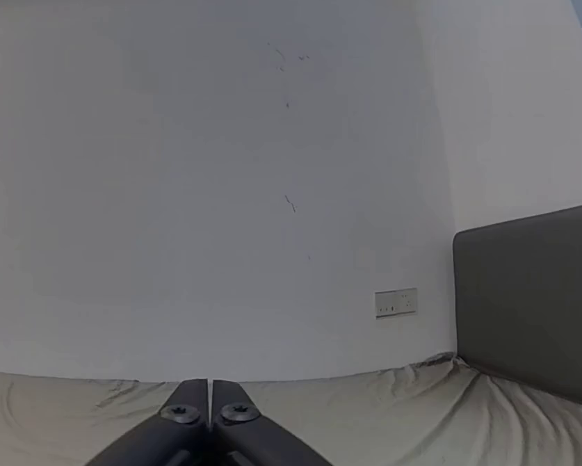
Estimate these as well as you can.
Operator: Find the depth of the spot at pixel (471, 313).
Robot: About 1367 mm
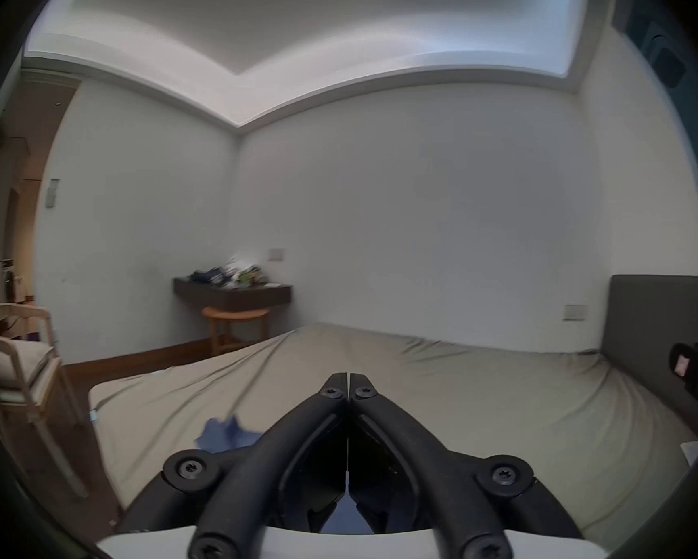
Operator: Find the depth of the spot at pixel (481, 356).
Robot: About 1063 mm
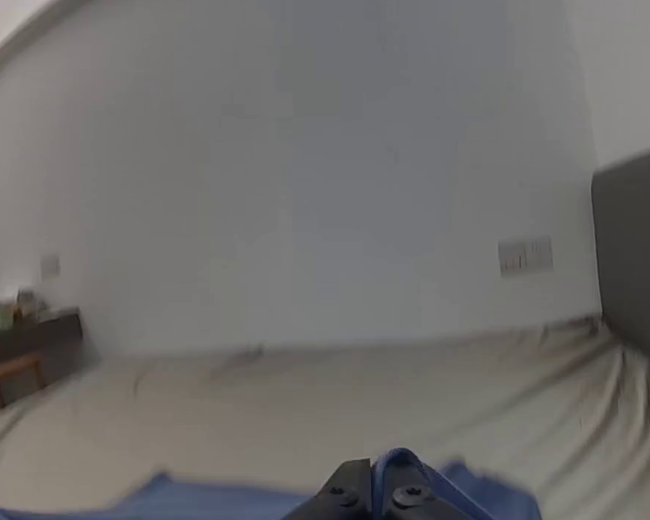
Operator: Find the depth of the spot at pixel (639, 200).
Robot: About 774 mm
